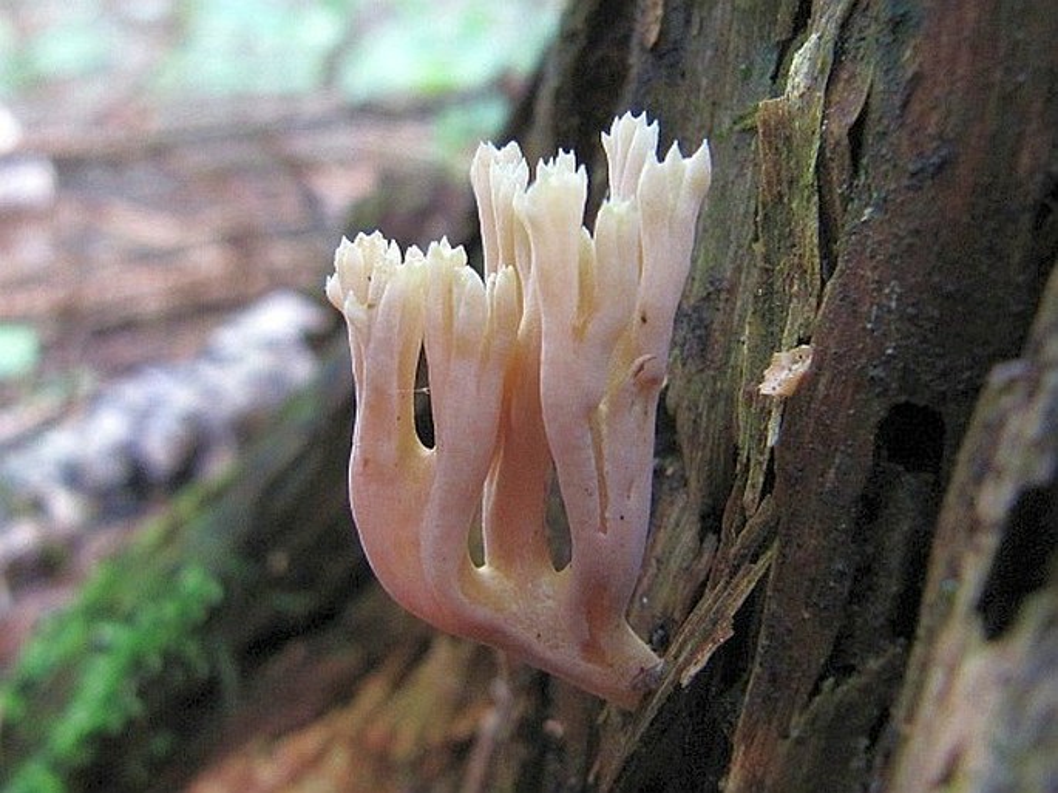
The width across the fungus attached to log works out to 1.4 in.
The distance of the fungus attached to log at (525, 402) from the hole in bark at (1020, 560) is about 2.6 in.
